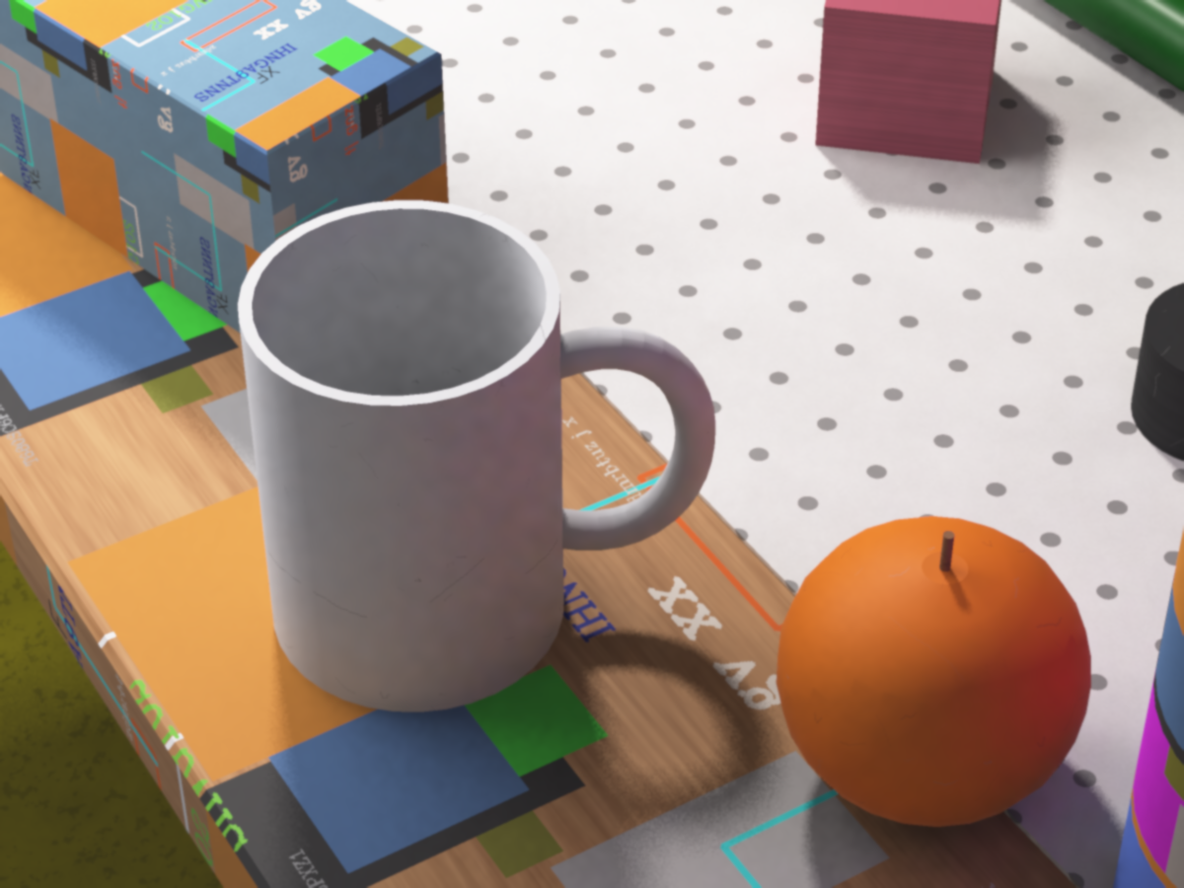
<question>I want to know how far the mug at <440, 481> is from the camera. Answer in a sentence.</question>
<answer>From the viewpoint of this photo, the mug at <440, 481> is 61.9 cm away.</answer>
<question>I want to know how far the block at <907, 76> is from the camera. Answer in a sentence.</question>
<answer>From the viewpoint of this photo, the block at <907, 76> is 81.2 cm away.</answer>
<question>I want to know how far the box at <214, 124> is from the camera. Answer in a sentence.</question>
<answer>From the viewpoint of this photo, the box at <214, 124> is 72.4 cm away.</answer>
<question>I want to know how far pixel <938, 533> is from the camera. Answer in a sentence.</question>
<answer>From the viewpoint of this photo, pixel <938, 533> is 62.0 cm away.</answer>
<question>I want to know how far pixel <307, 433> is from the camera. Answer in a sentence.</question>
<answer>From the viewpoint of this photo, pixel <307, 433> is 61.6 cm away.</answer>
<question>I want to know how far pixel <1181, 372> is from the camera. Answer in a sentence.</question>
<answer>From the viewpoint of this photo, pixel <1181, 372> is 71.4 cm away.</answer>
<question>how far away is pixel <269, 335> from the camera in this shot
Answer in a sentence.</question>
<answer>As far as I can tell, pixel <269, 335> is 65.0 cm from the camera.</answer>
